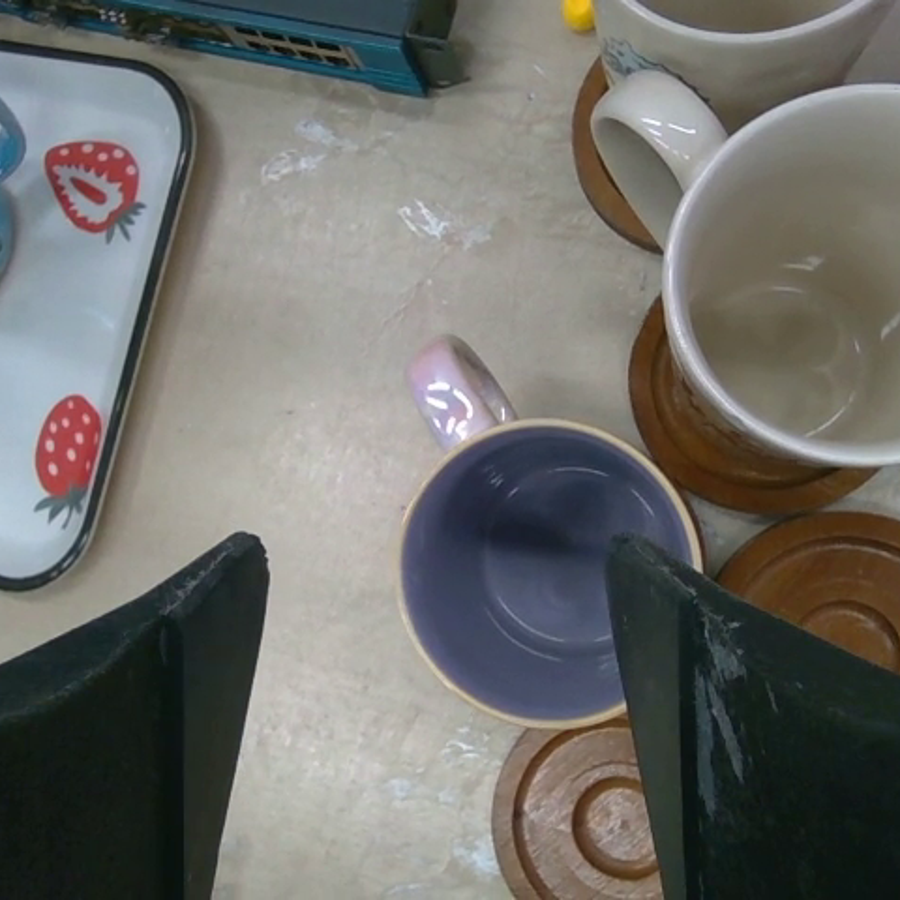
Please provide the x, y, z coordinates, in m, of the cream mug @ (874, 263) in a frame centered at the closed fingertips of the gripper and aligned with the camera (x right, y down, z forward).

(0.143, -0.081, 0.117)

